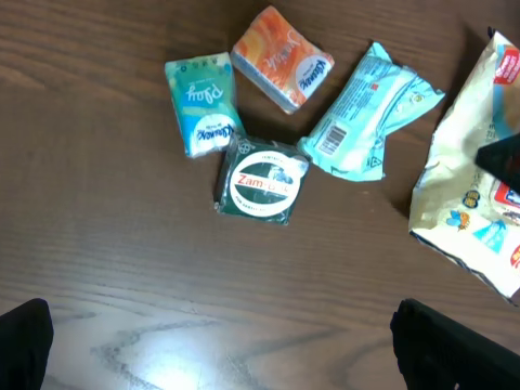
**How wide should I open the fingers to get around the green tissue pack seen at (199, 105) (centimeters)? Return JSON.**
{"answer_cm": 4.8}

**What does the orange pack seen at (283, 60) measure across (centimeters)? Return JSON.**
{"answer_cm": 7.3}

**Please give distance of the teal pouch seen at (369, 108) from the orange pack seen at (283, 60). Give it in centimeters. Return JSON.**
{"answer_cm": 8.2}

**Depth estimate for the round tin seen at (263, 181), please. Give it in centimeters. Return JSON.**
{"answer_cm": 27.5}

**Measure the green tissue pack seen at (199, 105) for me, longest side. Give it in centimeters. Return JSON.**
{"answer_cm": 7.4}

